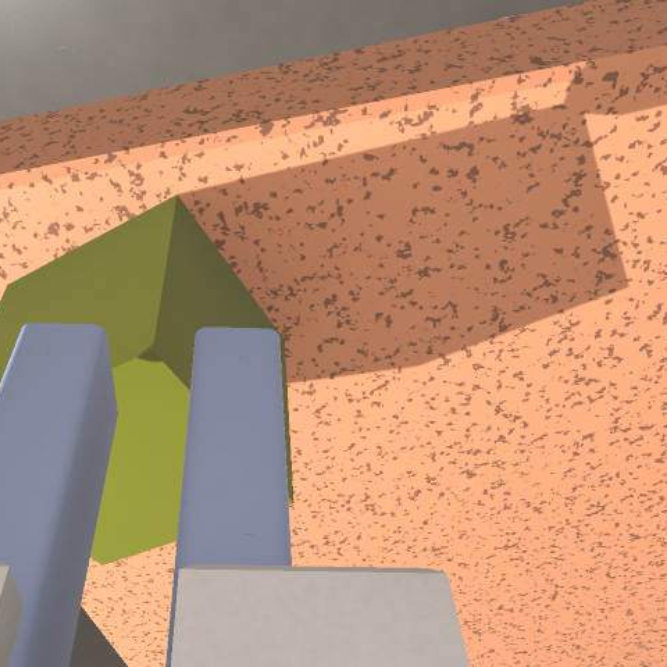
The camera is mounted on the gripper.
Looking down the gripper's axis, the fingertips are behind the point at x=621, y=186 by 5 cm.
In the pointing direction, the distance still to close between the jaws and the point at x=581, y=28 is 6 cm.
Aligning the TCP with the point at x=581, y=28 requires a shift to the right.
